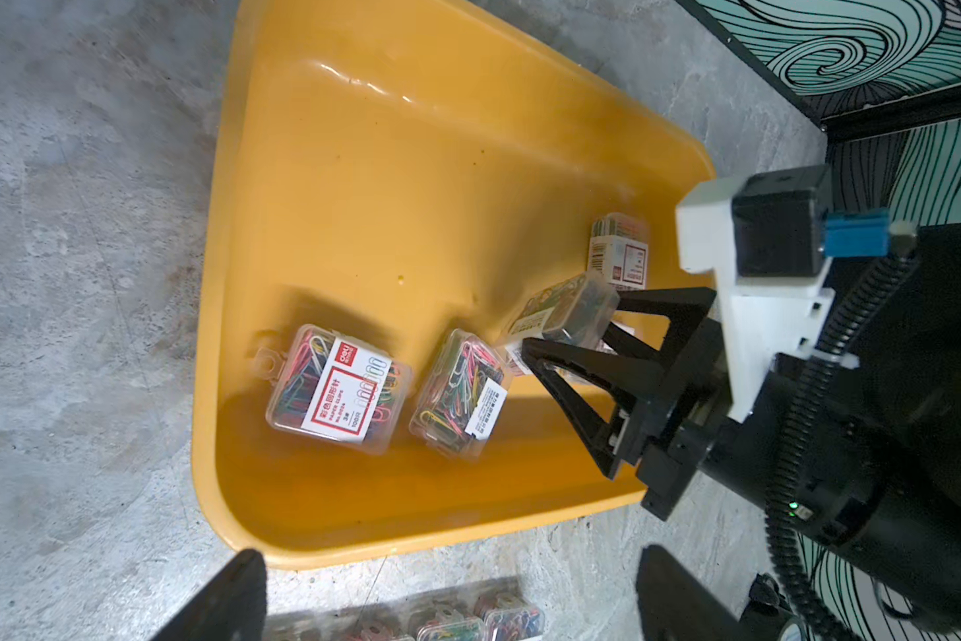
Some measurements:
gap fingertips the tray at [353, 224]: 20 cm
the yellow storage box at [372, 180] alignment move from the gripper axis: 5 cm to the left, then 3 cm up
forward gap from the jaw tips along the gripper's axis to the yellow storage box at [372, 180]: 21 cm
